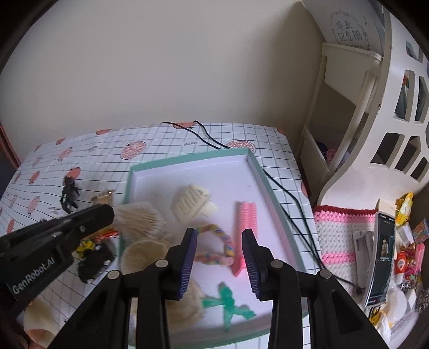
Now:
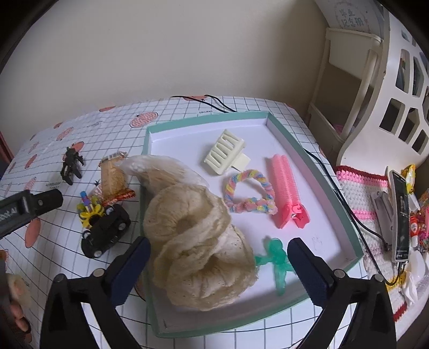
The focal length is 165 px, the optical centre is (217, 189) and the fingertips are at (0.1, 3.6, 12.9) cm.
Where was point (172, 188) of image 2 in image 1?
[138, 243]
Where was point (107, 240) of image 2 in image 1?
[96, 271]
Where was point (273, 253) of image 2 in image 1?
[223, 299]
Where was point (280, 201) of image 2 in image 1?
[239, 252]
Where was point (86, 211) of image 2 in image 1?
[80, 246]
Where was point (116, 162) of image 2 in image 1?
[103, 201]
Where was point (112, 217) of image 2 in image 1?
[100, 253]
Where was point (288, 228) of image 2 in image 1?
[242, 276]
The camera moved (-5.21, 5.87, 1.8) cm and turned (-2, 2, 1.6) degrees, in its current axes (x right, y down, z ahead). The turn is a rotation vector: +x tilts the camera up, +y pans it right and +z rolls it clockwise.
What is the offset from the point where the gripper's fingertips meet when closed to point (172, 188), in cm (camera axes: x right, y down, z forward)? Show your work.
Same point in image 1: (138, 243)
Lens distortion: too large to triangulate
Depth ≈ 14.4 cm
Right of the camera = (x - centre x) * depth / focal length = (172 - 217) * 14.4 / 165 = -3.9 cm
Down from the camera = (y - centre y) * depth / focal length = (188 - 189) * 14.4 / 165 = -0.1 cm
From the fingertips = (right, down, depth) - fingertips = (-3.9, -0.1, 14.4) - (0.1, 3.6, 12.9) = (-4.0, -3.7, 1.5) cm
Between the fingers? no
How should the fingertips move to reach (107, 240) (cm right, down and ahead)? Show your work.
Same point in image 1: (96, 271)
Lens distortion: too large to triangulate
Depth ≈ 14.0 cm
Right of the camera ≈ -11.6 cm
Down from the camera ≈ 5.4 cm
From the fingertips = (right, down, depth) - fingertips = (-11.6, 5.4, 14.0) - (0.1, 3.6, 12.9) = (-11.7, 1.8, 1.1) cm
Between the fingers? no
